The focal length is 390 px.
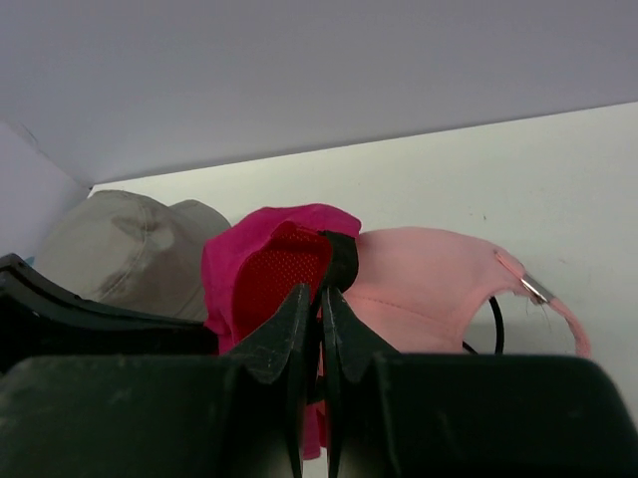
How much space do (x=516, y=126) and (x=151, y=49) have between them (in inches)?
22.02

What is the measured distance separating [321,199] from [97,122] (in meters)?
0.48

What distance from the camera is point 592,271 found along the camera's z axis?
1.398 feet

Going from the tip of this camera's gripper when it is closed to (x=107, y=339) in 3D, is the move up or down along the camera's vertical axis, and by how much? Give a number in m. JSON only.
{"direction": "down", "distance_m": 0.033}

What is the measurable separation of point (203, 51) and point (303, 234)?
1.650 feet

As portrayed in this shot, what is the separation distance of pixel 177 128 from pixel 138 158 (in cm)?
16.0

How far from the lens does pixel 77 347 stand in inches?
7.41

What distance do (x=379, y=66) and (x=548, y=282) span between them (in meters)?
0.36

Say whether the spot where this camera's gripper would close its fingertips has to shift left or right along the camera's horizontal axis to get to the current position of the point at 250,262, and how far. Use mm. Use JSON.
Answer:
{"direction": "left", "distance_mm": 30}

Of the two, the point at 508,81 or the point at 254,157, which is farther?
the point at 254,157

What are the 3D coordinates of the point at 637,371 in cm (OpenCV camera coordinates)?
(30.1, 12.6, 36.5)

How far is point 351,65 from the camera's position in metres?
0.56

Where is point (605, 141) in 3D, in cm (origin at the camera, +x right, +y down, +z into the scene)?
(37.5, -12.5, 50.4)

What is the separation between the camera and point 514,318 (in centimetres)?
43.0

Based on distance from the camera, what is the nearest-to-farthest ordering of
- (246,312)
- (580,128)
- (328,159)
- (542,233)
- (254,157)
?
1. (246,312)
2. (542,233)
3. (580,128)
4. (328,159)
5. (254,157)

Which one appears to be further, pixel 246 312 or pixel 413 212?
pixel 413 212

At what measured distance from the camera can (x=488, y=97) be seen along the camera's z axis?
0.56m

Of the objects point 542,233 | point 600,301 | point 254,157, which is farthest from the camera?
point 254,157

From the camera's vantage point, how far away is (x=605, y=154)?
49.5 cm

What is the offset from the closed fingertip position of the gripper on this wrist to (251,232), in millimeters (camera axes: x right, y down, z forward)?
(-32, -22, 62)

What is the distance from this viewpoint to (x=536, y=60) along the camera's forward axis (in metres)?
0.50

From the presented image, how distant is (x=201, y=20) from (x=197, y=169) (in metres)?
0.32

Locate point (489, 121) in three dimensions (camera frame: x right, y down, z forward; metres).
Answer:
(0.264, -0.177, 0.594)

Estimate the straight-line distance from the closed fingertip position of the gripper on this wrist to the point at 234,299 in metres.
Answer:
0.06

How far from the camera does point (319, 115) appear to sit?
25.33 inches

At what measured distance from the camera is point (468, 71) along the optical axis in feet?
1.75

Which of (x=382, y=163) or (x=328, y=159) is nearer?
(x=382, y=163)
